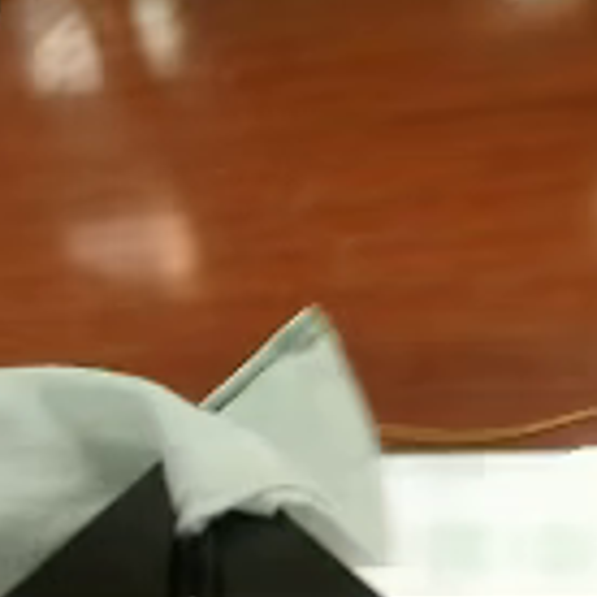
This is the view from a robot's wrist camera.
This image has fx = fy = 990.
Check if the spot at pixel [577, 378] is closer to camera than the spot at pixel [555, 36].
Yes
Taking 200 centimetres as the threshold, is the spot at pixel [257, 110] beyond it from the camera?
No
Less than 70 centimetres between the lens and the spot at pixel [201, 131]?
No
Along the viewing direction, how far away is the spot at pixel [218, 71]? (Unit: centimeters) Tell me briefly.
Roughly 97.0 centimetres from the viewpoint.
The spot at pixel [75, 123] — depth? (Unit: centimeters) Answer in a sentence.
That's 96.0 centimetres.
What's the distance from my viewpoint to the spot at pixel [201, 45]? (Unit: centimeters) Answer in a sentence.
It's about 100.7 centimetres away.
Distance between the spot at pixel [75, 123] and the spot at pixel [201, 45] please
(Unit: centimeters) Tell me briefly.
Best guess: 15.5 centimetres.
